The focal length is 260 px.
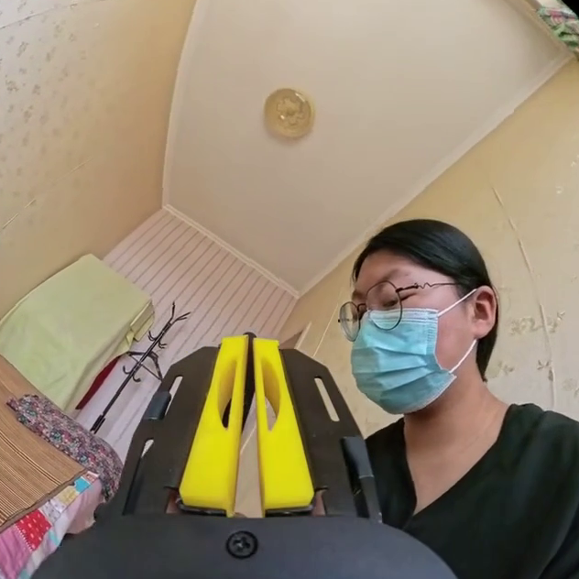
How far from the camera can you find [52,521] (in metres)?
0.201

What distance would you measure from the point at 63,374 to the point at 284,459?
2.147 metres

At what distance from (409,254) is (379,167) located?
76.31 inches

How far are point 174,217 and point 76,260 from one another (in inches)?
56.06

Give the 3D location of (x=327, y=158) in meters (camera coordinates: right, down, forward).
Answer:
(0.326, -1.066, 2.013)

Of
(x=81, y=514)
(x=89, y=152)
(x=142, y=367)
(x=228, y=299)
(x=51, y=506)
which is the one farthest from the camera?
(x=228, y=299)

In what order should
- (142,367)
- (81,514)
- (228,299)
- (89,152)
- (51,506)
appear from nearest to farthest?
(51,506) → (81,514) → (89,152) → (142,367) → (228,299)

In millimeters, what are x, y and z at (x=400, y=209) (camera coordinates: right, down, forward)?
(931, -691, 2071)

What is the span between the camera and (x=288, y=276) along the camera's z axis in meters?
3.267

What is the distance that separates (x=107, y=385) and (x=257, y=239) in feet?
7.202

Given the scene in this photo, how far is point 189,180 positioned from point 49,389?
2.455 meters

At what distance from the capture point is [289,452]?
0.065 m

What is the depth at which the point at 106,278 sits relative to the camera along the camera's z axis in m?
1.966

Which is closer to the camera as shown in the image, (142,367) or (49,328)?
(49,328)

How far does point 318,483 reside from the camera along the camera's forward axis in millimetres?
56

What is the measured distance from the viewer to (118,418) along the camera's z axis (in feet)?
5.760

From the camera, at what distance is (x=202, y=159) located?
2.403 metres

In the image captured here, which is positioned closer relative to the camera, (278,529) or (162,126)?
(278,529)

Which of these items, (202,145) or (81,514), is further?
(202,145)

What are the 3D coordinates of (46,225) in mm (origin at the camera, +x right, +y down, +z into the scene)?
(-1742, -586, 1367)

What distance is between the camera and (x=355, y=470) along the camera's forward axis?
6.1cm

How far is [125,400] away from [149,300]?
37.33 inches

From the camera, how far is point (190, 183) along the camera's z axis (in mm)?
2695
